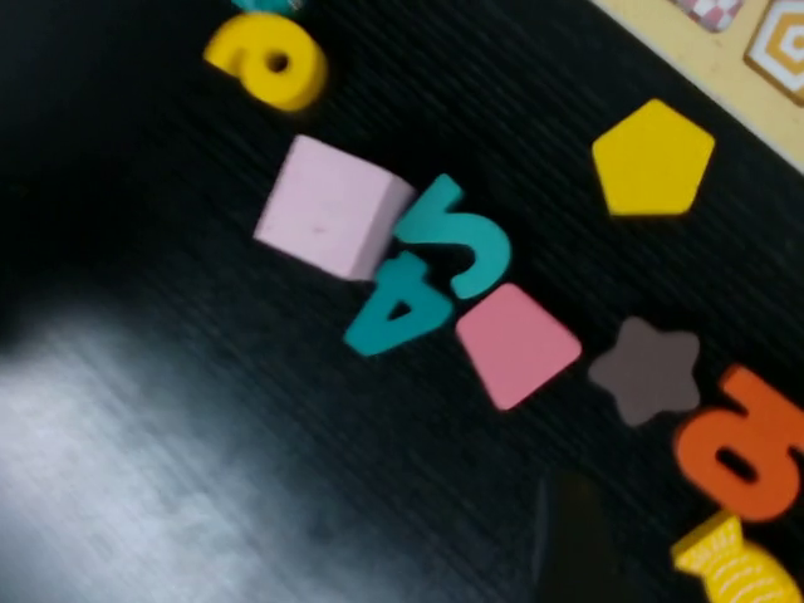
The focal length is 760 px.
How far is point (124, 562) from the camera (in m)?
0.288
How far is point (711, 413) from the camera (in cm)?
23.4
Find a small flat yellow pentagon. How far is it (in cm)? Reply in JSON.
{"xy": [652, 157], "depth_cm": 23.3}
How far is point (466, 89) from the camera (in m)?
0.250
